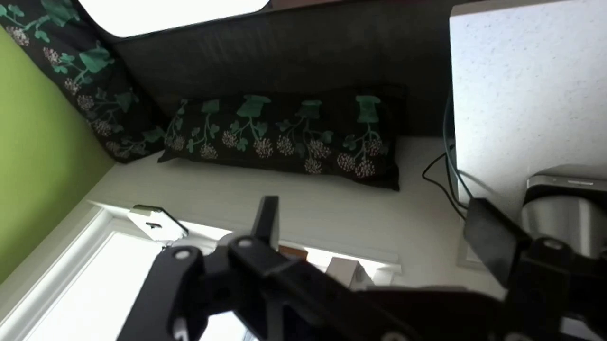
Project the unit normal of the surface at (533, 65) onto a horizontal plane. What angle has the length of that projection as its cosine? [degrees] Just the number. 90
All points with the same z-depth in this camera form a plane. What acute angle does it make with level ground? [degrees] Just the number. 55
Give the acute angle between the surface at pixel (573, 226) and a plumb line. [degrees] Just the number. 6
